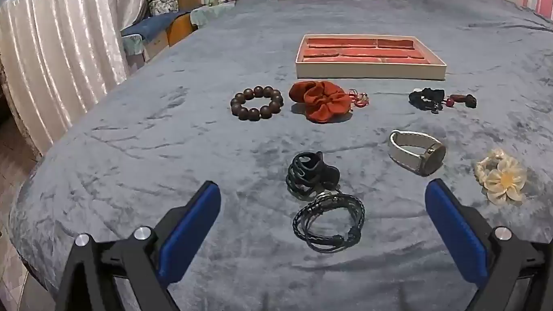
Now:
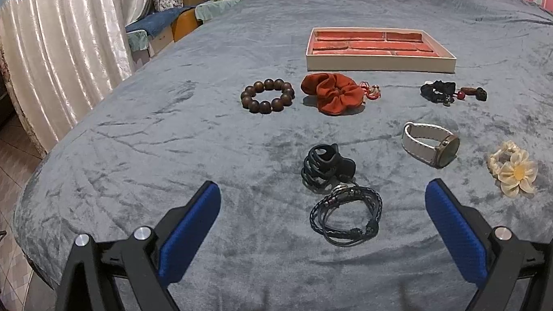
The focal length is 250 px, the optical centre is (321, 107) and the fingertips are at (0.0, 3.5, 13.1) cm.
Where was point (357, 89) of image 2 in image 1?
[345, 96]
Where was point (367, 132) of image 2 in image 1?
[353, 139]
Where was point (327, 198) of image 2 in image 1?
[310, 205]
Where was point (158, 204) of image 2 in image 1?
[147, 207]
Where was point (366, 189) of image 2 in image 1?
[349, 196]
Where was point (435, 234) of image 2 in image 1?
[418, 242]
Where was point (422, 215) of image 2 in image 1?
[406, 222]
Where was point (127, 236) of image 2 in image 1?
[123, 237]
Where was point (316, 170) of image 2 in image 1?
[300, 177]
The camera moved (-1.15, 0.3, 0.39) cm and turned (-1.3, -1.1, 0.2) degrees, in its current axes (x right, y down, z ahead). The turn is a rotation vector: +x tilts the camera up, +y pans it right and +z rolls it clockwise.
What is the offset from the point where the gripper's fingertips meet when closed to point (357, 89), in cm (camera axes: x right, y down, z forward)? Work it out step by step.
Match in image 1: (345, 96)
Lens distortion: small
Without the rotation = (345, 96) rotated by (1.3, 1.1, -0.2) degrees = (350, 90)
Parallax in x = 350 − 357 = -7 px, too small to triangulate
Depth by eye ≈ 38.4 cm
Right of the camera = (x − centre x) × depth / focal length = (357 − 321) × 38.4 / 250 = 5.5 cm
Down from the camera = (y − centre y) × depth / focal length = (89 − 107) × 38.4 / 250 = -2.8 cm
Offset = (right, down, depth) − fingertips = (5.5, -2.8, 38.4) − (0.0, 3.5, 13.1) = (5.5, -6.3, 25.3) cm
Would the fingertips close on that exact spot? no
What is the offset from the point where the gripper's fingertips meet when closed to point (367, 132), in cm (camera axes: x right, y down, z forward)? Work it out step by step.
Match in image 1: (353, 139)
Lens distortion: small
Without the rotation = (353, 139) rotated by (1.3, 1.1, -0.2) degrees = (358, 133)
Parallax in x = 358 − 367 = -9 px, too small to triangulate
Depth by eye ≈ 34.3 cm
Right of the camera = (x − centre x) × depth / focal length = (367 − 321) × 34.3 / 250 = 6.3 cm
Down from the camera = (y − centre y) × depth / focal length = (132 − 107) × 34.3 / 250 = 3.4 cm
Offset = (right, down, depth) − fingertips = (6.3, 3.4, 34.3) − (0.0, 3.5, 13.1) = (6.3, -0.1, 21.2) cm
Would the fingertips close on that exact spot? no
